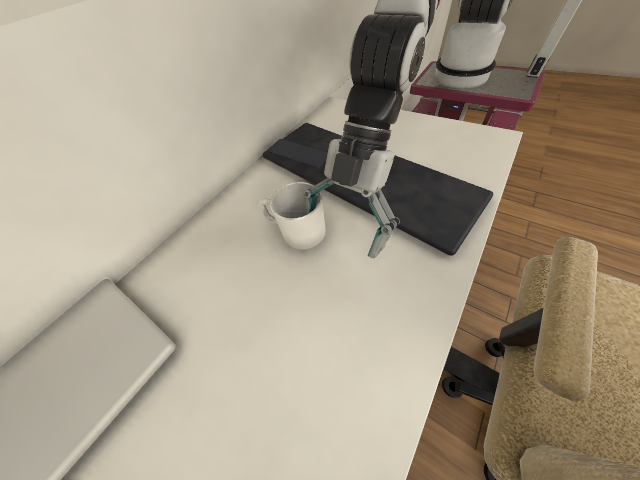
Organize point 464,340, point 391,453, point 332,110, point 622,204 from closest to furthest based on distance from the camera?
point 391,453 → point 332,110 → point 464,340 → point 622,204

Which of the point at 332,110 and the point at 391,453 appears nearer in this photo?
the point at 391,453

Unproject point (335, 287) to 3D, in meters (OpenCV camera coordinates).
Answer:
(0.027, 0.082, 0.400)

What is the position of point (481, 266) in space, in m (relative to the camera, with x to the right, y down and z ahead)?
(0.835, 0.137, 1.198)

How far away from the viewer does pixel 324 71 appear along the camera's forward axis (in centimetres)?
72.1

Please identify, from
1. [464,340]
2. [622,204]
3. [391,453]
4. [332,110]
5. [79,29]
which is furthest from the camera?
[622,204]

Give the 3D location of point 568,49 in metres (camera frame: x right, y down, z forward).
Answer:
(2.207, -1.692, 2.058)

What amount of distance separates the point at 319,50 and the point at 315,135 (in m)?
0.26

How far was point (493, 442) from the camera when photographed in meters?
0.42

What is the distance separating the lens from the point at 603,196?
1348mm

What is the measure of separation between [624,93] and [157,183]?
10.814ft

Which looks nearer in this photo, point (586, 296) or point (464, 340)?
point (586, 296)

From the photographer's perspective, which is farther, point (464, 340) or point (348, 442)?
point (464, 340)

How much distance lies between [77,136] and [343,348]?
1.620 feet

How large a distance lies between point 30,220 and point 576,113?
2976 mm

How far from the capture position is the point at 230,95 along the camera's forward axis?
0.50 meters

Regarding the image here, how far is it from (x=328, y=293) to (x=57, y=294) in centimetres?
45.3

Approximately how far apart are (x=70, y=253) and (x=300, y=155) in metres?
0.48

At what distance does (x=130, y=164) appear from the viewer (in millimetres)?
400

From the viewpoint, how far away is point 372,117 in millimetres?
276

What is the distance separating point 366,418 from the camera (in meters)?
0.29

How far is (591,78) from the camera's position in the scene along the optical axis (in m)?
2.05

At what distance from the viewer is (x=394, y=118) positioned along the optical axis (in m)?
0.29
